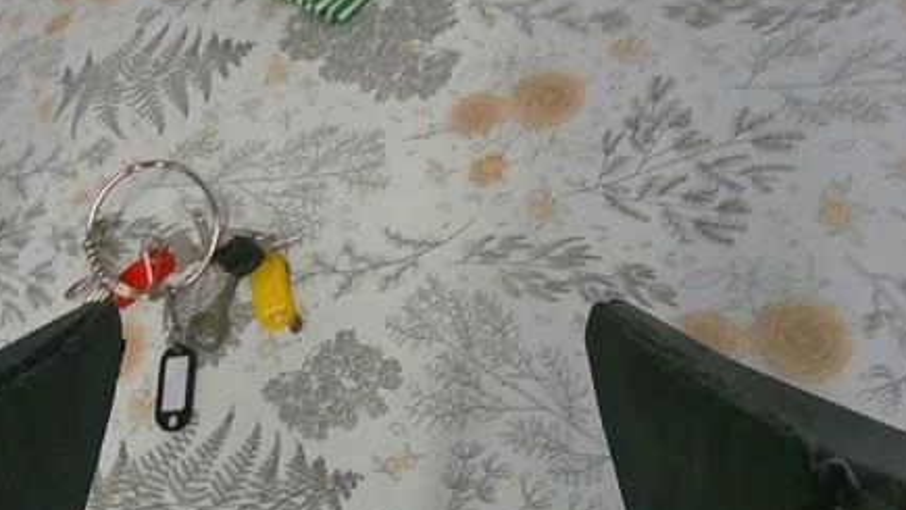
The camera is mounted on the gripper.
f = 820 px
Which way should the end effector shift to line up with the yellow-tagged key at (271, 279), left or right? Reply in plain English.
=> With the gripper as reference, the yellow-tagged key at (271, 279) sits to the left.
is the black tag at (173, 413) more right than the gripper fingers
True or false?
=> False
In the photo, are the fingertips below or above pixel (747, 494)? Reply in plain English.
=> The fingertips appear above pixel (747, 494) in the photo.
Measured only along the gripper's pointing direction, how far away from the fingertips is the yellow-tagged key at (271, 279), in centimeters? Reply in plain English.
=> The fingertips would draw level with the yellow-tagged key at (271, 279) after a forward move of 18.2 centimeters.
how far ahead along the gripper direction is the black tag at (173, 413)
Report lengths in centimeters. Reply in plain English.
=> Moving straight along its axis, the tool tip reaches the level of the black tag at (173, 413) after 11.9 centimeters.
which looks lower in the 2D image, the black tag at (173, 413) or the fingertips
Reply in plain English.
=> The black tag at (173, 413) is lower in the 2D image.
